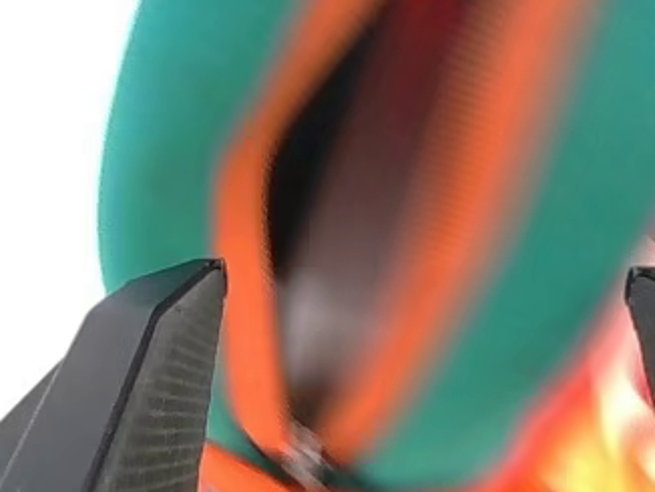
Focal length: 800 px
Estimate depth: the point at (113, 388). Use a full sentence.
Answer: From where the picture was taken, the point at (113, 388) is about 3 inches away.
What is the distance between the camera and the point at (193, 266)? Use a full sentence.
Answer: From where the picture was taken, the point at (193, 266) is about 4 inches away.
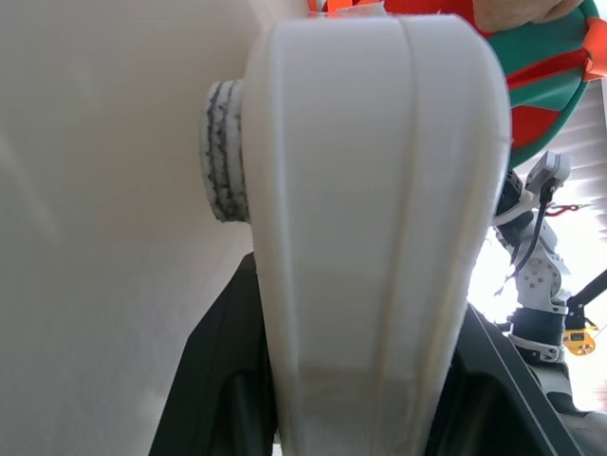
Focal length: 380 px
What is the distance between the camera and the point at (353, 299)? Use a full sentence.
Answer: From where the picture was taken, the point at (353, 299) is about 2 inches away.
